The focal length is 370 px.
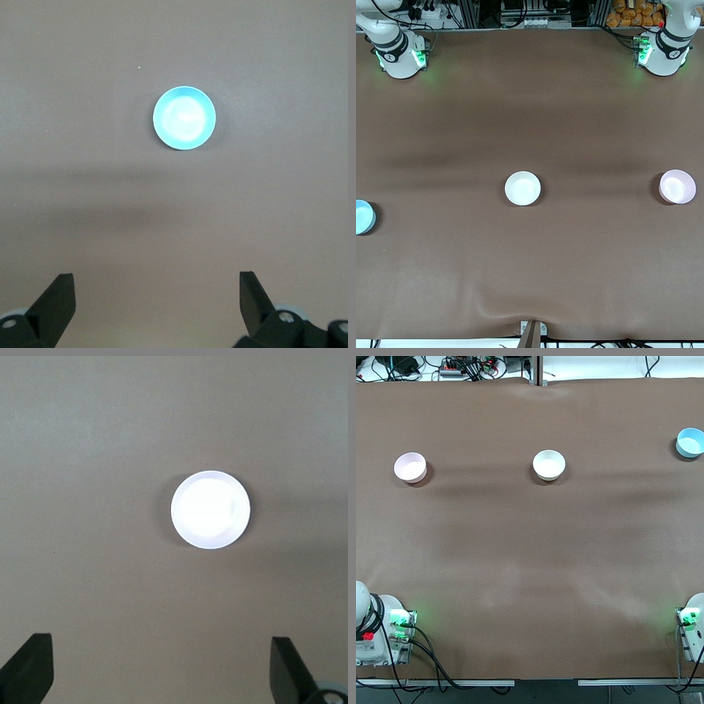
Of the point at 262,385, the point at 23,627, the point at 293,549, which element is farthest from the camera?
the point at 23,627

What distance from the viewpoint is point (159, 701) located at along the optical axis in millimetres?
665

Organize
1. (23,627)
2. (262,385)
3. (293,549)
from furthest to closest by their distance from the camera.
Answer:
(23,627), (293,549), (262,385)

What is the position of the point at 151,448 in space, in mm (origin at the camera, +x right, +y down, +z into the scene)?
(-35, -130, 587)

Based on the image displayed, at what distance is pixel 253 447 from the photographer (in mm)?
580

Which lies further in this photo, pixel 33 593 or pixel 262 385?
pixel 33 593

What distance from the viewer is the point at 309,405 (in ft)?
1.851

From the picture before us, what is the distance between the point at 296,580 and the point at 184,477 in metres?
0.255

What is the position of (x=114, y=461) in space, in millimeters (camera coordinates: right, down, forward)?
(-95, -110, 593)

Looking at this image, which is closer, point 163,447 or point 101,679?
point 163,447

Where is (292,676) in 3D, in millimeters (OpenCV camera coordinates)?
(38, 47, 120)

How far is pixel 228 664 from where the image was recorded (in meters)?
0.647

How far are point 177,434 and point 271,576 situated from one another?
0.917 ft

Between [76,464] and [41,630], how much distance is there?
0.964ft

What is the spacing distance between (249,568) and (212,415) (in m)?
0.255

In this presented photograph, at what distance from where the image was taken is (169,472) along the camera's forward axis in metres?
0.593

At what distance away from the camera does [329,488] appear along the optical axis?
586 millimetres

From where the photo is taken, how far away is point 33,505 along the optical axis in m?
0.612

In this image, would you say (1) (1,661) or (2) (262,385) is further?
(1) (1,661)

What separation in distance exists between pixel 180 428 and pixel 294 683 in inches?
20.04

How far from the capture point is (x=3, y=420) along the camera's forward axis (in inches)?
23.18

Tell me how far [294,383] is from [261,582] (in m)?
0.324

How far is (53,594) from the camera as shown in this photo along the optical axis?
638mm
